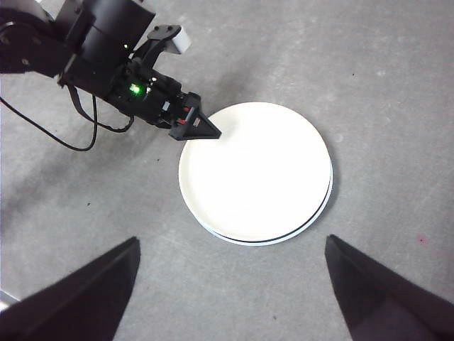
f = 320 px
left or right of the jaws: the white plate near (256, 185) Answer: right
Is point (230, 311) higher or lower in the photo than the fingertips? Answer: Point (230, 311) is lower in the photo.
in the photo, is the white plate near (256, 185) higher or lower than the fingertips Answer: In the photo, the white plate near (256, 185) appears higher than the fingertips.
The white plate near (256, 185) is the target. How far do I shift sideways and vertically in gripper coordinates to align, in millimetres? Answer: It's 33 mm to the right and 110 mm down.
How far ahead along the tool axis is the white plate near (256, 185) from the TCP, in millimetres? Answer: Still 305 mm.
